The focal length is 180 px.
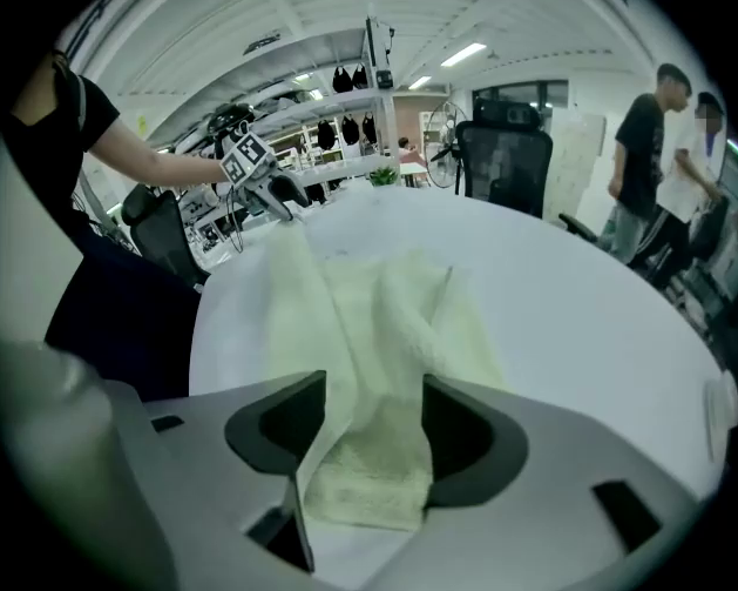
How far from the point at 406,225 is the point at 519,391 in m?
0.322

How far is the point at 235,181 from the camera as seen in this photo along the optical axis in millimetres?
267

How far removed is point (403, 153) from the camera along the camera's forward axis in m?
2.666

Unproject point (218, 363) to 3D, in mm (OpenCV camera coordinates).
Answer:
(-203, 93, 190)

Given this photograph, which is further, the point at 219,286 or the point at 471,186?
the point at 471,186

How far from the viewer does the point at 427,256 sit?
0.838 ft

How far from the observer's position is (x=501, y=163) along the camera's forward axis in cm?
63.0

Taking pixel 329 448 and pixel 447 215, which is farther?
pixel 447 215

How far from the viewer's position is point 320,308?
21.6 cm

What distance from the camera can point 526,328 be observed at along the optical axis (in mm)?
152

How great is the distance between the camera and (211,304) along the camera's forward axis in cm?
28.0

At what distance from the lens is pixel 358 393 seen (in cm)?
14.8

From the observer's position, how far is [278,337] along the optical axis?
202mm

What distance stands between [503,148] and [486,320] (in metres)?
1.026

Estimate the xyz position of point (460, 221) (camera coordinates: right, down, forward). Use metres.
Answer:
(0.185, -0.149, 0.316)

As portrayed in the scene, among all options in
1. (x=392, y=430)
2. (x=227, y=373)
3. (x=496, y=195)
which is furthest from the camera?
(x=496, y=195)

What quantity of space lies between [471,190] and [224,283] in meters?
1.087

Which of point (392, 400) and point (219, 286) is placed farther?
point (219, 286)

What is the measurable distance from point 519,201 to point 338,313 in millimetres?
1063

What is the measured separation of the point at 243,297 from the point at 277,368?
17.6cm

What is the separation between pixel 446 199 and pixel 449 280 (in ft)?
1.050

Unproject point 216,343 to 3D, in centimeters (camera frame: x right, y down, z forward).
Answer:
(-22.9, 7.3, 21.4)

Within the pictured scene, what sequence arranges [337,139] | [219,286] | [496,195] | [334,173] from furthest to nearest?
[337,139] > [334,173] > [496,195] > [219,286]
